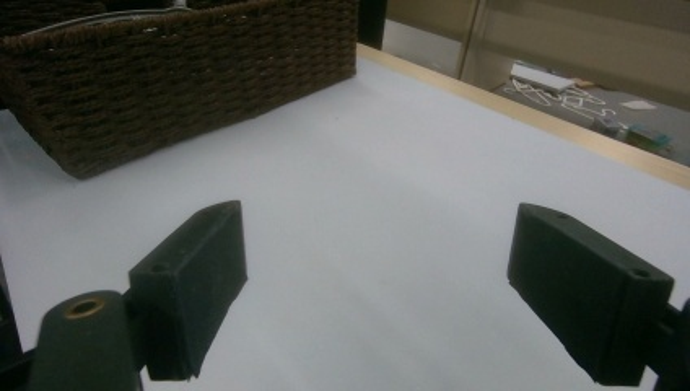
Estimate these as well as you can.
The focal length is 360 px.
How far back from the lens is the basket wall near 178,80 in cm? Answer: 33.9cm.
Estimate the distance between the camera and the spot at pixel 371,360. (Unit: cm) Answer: 20.9cm.
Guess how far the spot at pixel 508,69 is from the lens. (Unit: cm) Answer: 207.8cm.
